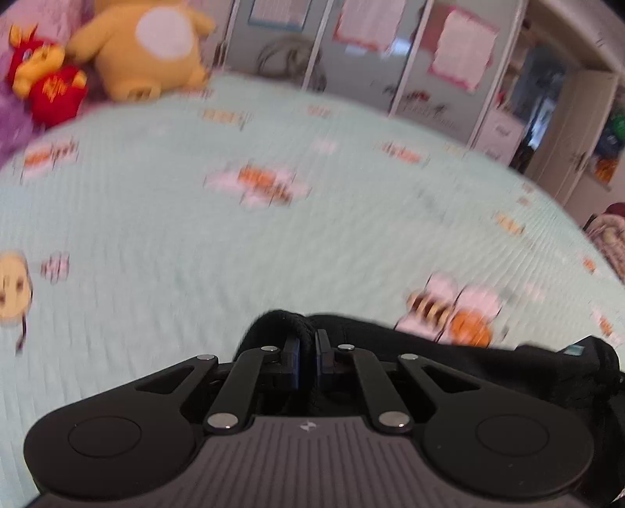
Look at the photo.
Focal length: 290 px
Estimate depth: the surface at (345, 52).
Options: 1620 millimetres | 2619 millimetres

1620 millimetres

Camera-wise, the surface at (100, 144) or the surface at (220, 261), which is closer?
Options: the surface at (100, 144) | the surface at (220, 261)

the surface at (220, 261)

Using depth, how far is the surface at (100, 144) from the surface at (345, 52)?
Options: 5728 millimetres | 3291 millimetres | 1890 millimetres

1890 millimetres

